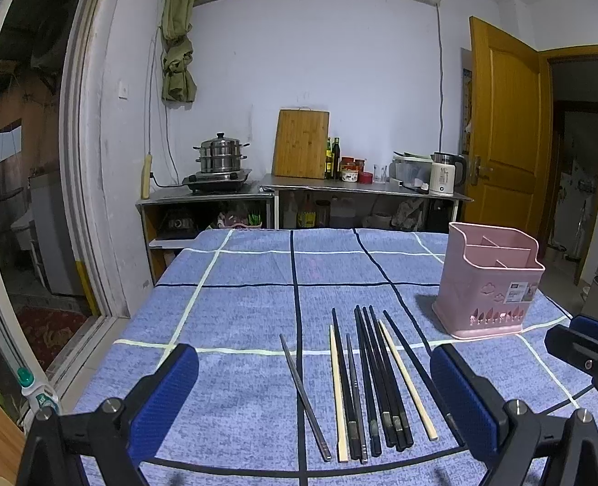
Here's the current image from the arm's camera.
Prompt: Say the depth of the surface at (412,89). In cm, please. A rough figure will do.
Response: I'd say 158 cm.

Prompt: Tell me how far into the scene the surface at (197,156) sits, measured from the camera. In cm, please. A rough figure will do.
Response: About 171 cm.

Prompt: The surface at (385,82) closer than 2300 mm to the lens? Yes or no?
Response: Yes

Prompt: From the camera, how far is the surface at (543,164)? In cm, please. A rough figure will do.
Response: 140 cm from the camera.

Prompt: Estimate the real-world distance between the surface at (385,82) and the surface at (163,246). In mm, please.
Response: Around 1699 mm.

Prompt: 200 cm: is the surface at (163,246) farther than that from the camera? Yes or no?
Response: No

